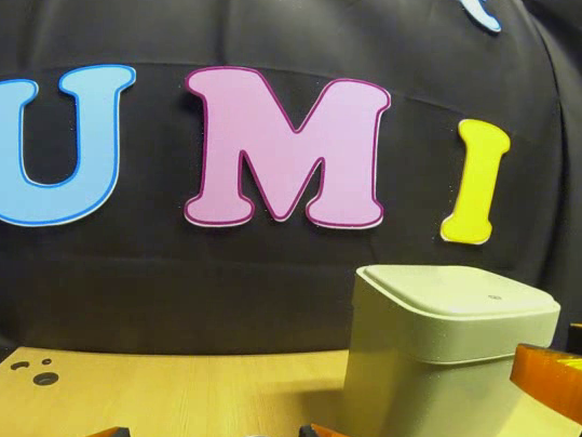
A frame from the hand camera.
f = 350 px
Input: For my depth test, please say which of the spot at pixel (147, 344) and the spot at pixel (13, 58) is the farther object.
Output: the spot at pixel (147, 344)
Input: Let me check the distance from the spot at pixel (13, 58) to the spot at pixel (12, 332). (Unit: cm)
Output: 62.6 cm
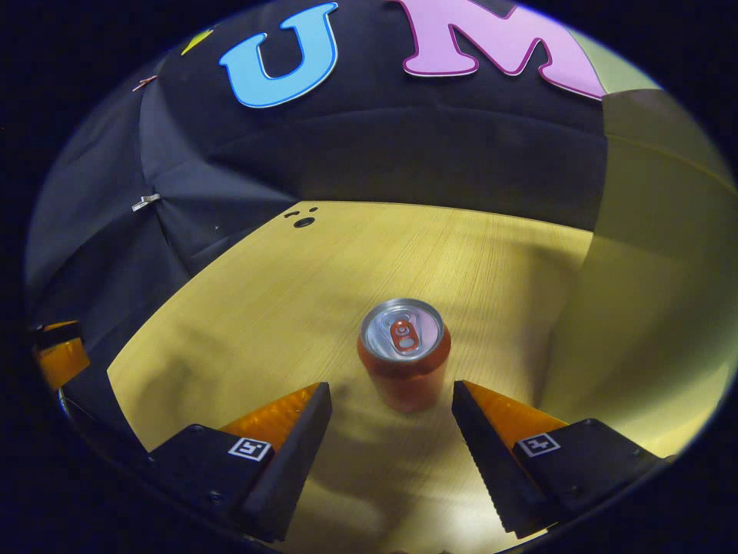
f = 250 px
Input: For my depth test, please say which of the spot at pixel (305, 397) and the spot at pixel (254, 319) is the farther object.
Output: the spot at pixel (254, 319)
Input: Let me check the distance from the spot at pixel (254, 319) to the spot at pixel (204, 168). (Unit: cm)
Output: 62.6 cm
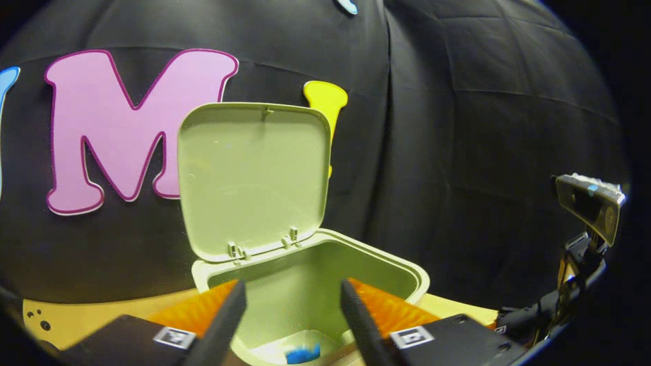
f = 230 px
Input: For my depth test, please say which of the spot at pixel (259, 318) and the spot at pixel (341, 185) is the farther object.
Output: the spot at pixel (341, 185)
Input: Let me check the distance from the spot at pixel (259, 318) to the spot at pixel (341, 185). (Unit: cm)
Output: 45.1 cm
